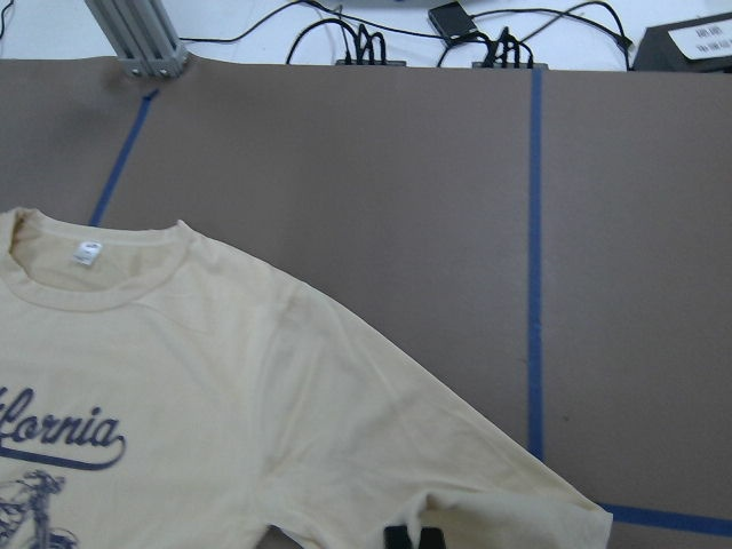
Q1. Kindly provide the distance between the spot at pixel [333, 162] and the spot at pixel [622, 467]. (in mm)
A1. 342 millimeters.

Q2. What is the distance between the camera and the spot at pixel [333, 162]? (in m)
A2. 0.500 meters.

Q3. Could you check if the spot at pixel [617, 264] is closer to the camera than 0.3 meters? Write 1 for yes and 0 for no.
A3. 0

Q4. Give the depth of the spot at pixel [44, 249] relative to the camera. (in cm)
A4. 48.4 centimeters.

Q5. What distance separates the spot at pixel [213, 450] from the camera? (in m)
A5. 0.384 meters.

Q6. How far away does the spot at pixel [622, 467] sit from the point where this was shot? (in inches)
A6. 13.8 inches.

